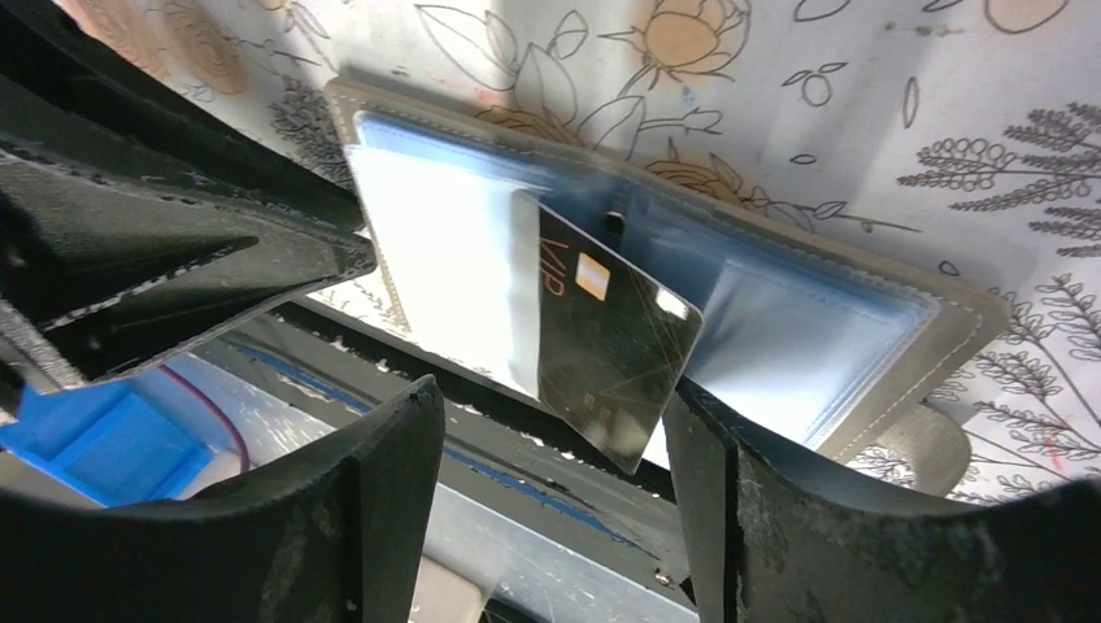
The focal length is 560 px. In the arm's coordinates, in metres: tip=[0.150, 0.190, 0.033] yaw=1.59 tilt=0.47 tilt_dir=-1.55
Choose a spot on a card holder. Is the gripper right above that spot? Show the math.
Card holder: at (843, 330)
Going straight down, the gripper lands at: (573, 353)
Error right in the image ≈ 0.060 m
Error up in the image ≈ 0.032 m
Image right, in the arm's axes = (cos(yaw), sin(yaw)) = (cos(1.59), sin(1.59)) = (-0.019, 1.000)
Image up, in the arm's axes = (-sin(yaw), cos(yaw)) = (-1.000, -0.019)
Move = error right · image right + error up · image up = 0.060 · (-0.019, 1.000) + 0.032 · (-1.000, -0.019) = (-0.033, 0.059) m
Goal = tip + move = (0.150, 0.190) + (-0.033, 0.059) = (0.117, 0.249) m
Length of the move = √((-0.033)² + 0.059²) = 0.068 m
Lined up (within 0.02 m)? 0.068 ≥ 0.02, so no
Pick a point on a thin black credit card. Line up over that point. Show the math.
Thin black credit card: at (621, 327)
Going straight down, the gripper lands at: (573, 353)
Error right in the image ≈ 0.014 m
Error up in the image ≈ 0.022 m
Image right, in the arm's axes = (cos(yaw), sin(yaw)) = (cos(1.59), sin(1.59)) = (-0.019, 1.000)
Image up, in the arm's axes = (-sin(yaw), cos(yaw)) = (-1.000, -0.019)
Move = error right · image right + error up · image up = 0.014 · (-0.019, 1.000) + 0.022 · (-1.000, -0.019) = (-0.022, 0.014) m
Goal = tip + move = (0.150, 0.190) + (-0.022, 0.014) = (0.128, 0.204) m
Length of the move = √((-0.022)² + 0.014²) = 0.026 m
Lined up already (within 0.02 m)? 0.026 ≥ 0.02, so no
